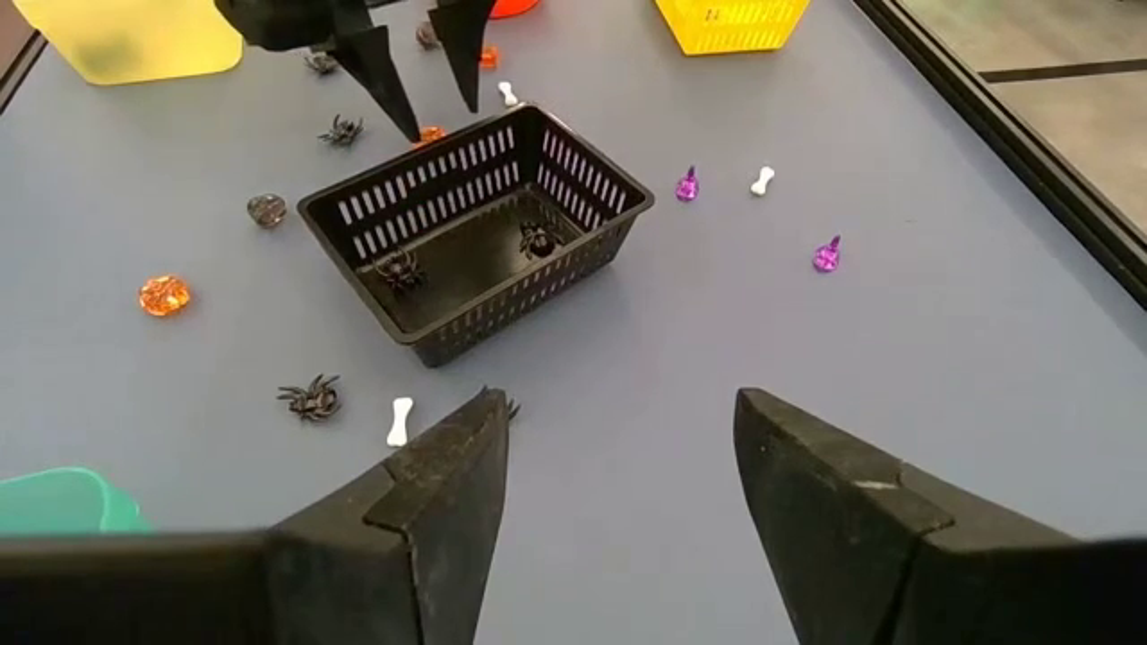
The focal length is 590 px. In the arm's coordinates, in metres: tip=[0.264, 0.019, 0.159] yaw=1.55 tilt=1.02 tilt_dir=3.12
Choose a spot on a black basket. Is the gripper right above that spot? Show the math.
Black basket: at (439, 206)
Where the gripper would land: (592, 613)
Error right in the image ≈ -0.086 m
Error up in the image ≈ 0.214 m
Image right, in the arm's axes = (cos(yaw), sin(yaw)) = (cos(1.55), sin(1.55)) = (0.021, 1.000)
Image up, in the arm's axes = (-sin(yaw), cos(yaw)) = (-1.000, 0.021)
Move = error right × image right + error up × image up = -0.086 × (0.021, 1.000) + 0.214 × (-1.000, 0.021) = (-0.216, -0.082) m
Target = tip + move = (0.264, 0.019) + (-0.216, -0.082) = (0.048, -0.063) m
Length of the move = √((-0.216)² + (-0.082)²) = 0.231 m
Lined up (within 0.02 m)? 0.231 ≥ 0.02, so no
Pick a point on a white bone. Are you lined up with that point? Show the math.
White bone: at (404, 404)
Where the gripper would land: (592, 613)
Error right in the image ≈ -0.091 m
Error up in the image ≈ 0.093 m
Image right, in the arm's axes = (cos(yaw), sin(yaw)) = (cos(1.55), sin(1.55)) = (0.021, 1.000)
Image up, in the arm's axes = (-sin(yaw), cos(yaw)) = (-1.000, 0.021)
Move = error right × image right + error up × image up = -0.091 × (0.021, 1.000) + 0.093 × (-1.000, 0.021) = (-0.095, -0.089) m
Target = tip + move = (0.264, 0.019) + (-0.095, -0.089) = (0.169, -0.070) m
Length of the move = √((-0.095)² + (-0.089)²) = 0.130 m
Lined up (within 0.02 m)? 0.130 ≥ 0.02, so no
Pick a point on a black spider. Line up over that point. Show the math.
Black spider: at (400, 269)
Where the gripper would land: (592, 613)
Error right in the image ≈ -0.107 m
Error up in the image ≈ 0.178 m
Image right, in the arm's axes = (cos(yaw), sin(yaw)) = (cos(1.55), sin(1.55)) = (0.021, 1.000)
Image up, in the arm's axes = (-sin(yaw), cos(yaw)) = (-1.000, 0.021)
Move = error right × image right + error up × image up = -0.107 × (0.021, 1.000) + 0.178 × (-1.000, 0.021) = (-0.180, -0.103) m
Target = tip + move = (0.264, 0.019) + (-0.180, -0.103) = (0.084, -0.084) m
Length of the move = √((-0.180)² + (-0.103)²) = 0.207 m
Lined up before moving (within 0.02 m)? 0.207 ≥ 0.02, so no
